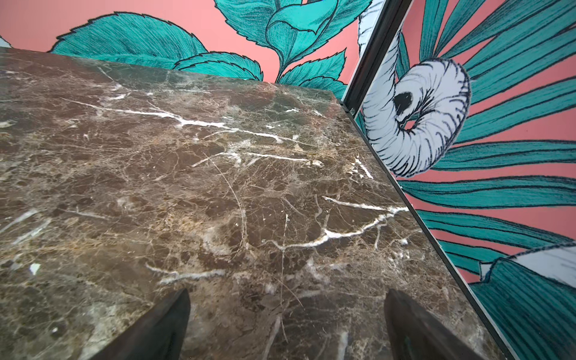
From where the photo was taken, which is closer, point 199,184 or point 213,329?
point 213,329

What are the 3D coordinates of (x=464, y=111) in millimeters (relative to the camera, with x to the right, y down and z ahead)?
(237, -93, 268)

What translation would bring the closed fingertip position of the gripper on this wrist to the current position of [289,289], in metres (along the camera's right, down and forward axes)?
(0.004, 0.031, 0.076)

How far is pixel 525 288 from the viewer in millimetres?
215

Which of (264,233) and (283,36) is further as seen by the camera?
(283,36)

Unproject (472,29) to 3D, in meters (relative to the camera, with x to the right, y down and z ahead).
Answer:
(0.239, -0.188, 0.259)

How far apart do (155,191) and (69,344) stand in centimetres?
11.5

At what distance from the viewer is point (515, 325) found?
0.729 ft

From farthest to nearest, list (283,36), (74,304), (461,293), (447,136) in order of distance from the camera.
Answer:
1. (283,36)
2. (447,136)
3. (461,293)
4. (74,304)

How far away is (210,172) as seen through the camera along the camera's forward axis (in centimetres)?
23.1

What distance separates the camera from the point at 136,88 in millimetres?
298

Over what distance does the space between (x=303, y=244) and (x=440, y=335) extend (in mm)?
141

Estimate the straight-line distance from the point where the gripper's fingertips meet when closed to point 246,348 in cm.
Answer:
7.6

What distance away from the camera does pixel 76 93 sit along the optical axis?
10.41 inches

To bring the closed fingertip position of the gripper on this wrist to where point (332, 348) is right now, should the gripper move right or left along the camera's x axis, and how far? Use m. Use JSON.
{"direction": "right", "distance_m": 0.036}

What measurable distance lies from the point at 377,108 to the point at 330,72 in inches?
4.83

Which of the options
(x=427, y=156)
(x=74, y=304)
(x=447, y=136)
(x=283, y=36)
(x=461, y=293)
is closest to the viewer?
(x=74, y=304)

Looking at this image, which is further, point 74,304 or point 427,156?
point 427,156

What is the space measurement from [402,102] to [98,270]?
0.45 meters

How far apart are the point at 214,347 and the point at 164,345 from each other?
0.07 m

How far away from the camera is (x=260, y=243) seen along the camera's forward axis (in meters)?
0.19

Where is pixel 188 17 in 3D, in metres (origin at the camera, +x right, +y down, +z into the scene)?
(-0.156, -0.253, 0.325)

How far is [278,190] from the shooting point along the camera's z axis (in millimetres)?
235

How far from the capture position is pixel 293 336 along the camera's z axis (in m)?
0.15

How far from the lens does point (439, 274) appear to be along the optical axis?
21.2 centimetres

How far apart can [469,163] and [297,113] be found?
253 mm

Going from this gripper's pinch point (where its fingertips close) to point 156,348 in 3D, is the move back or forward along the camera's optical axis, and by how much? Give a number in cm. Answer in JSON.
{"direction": "back", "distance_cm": 2.0}
